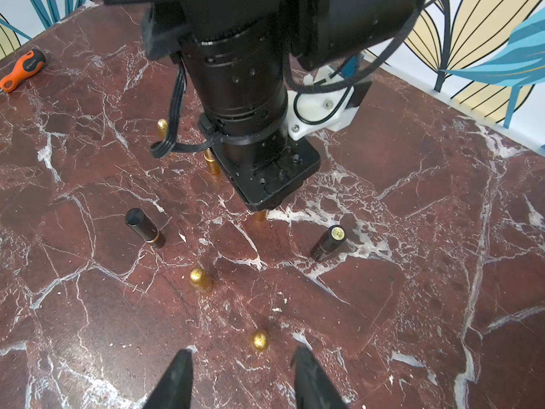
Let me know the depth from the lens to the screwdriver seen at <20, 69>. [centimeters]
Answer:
It's roughly 40.0 cm from the lens.
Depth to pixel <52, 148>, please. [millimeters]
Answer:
Looks like 371 mm.
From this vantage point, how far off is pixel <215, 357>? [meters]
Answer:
0.290 m or so.
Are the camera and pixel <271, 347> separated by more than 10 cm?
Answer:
Yep
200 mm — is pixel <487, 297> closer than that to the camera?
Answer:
Nope
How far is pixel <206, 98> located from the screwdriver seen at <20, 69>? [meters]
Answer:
~0.470 m
